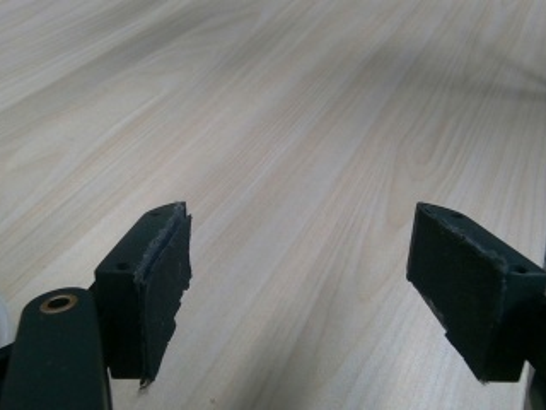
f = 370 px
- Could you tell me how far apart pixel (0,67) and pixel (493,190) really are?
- 31.1 cm.
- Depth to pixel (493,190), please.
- 20.3 cm.
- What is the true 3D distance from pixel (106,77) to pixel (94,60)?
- 2.3 cm.
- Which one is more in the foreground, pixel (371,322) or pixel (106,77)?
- Pixel (371,322).
